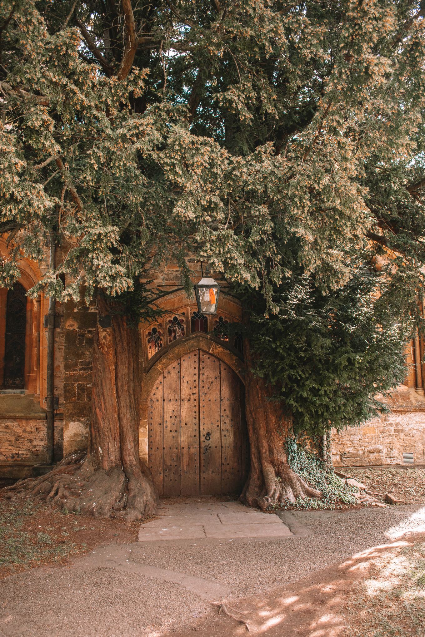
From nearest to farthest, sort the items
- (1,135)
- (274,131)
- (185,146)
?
1. (1,135)
2. (185,146)
3. (274,131)

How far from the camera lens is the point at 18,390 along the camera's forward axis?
8.88 m

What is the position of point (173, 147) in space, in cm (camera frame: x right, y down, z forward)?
(-41, -181, 494)

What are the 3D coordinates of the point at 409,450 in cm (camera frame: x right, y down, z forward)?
(379, 254, 899)

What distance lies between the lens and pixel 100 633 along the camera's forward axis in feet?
11.0

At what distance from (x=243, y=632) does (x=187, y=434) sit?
461 cm

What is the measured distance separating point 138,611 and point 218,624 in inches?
25.1

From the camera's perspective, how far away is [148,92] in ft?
24.6

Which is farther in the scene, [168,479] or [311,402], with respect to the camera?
[168,479]

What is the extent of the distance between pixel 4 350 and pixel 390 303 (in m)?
7.00

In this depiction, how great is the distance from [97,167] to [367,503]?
596 centimetres

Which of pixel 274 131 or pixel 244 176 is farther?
pixel 274 131

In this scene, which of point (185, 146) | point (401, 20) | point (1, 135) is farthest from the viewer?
point (401, 20)

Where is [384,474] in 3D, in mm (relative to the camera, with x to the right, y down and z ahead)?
(3114, 2836, 8469)

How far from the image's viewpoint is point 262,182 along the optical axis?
540cm

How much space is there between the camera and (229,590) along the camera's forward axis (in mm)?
4039

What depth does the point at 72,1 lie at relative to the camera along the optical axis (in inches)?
222

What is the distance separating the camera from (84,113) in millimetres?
4922

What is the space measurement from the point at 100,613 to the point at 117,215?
431cm

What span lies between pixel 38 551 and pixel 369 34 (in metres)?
6.32

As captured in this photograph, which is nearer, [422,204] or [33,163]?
[33,163]

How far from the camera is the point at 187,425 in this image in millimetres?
7957

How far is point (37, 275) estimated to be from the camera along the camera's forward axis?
894cm
